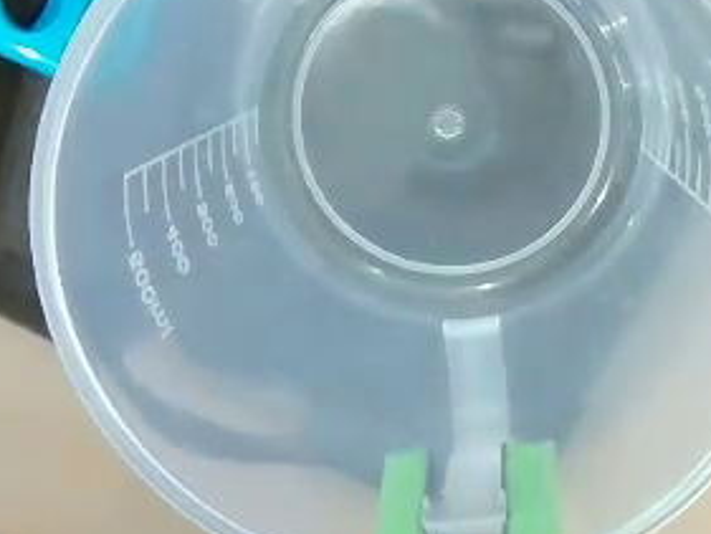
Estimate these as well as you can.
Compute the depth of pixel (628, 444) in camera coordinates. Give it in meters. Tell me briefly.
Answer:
Pixel (628, 444) appears at a camera distance of 0.127 m.
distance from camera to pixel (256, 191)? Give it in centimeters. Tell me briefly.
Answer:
The camera is separated from pixel (256, 191) by 17.4 cm.
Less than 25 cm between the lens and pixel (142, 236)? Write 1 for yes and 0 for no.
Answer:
1
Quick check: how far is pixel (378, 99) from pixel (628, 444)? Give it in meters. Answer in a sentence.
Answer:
The actual distance between pixel (378, 99) and pixel (628, 444) is close to 0.095 m.
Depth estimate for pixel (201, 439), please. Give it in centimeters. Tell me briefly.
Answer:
In camera coordinates, pixel (201, 439) has a depth of 12.5 cm.
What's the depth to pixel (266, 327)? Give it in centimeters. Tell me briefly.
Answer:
Pixel (266, 327) sits 15.7 cm from the camera.
